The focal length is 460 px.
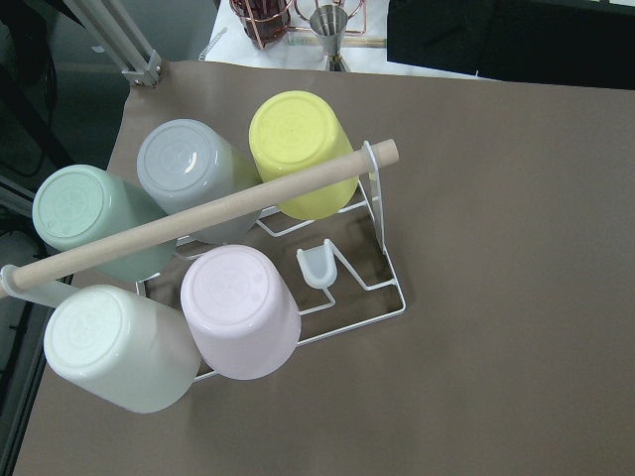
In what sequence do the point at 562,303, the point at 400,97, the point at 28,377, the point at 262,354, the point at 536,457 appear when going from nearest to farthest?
the point at 262,354, the point at 536,457, the point at 562,303, the point at 400,97, the point at 28,377

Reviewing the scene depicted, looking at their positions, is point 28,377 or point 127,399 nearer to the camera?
point 127,399

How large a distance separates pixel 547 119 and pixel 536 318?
0.617 ft

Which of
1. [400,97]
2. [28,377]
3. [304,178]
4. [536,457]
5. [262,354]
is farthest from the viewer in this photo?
[28,377]

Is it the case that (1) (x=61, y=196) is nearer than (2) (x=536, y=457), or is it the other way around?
(1) (x=61, y=196)

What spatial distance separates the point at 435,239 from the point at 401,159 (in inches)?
3.35

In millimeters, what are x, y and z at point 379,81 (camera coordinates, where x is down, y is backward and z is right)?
(-161, -467, 62)

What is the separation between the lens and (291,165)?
27.8 cm

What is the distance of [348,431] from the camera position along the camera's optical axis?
0.377 meters

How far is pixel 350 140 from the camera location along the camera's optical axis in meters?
0.453

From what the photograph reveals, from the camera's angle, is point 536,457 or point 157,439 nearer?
point 536,457

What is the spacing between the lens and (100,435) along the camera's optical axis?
0.402 m

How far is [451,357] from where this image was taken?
0.383m

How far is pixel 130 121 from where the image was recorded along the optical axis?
47.2 centimetres

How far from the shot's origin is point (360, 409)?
15.01 inches

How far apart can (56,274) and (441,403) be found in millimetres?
295

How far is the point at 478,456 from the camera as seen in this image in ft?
1.178

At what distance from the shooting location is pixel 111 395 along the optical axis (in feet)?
0.914

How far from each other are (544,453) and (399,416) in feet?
0.367

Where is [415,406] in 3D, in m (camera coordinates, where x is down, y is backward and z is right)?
(0.135, -0.376, 0.079)

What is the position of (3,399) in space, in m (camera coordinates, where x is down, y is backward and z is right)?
(0.408, -1.181, -0.810)

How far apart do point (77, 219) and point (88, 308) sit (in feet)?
0.186

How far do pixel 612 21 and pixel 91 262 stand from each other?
467 millimetres
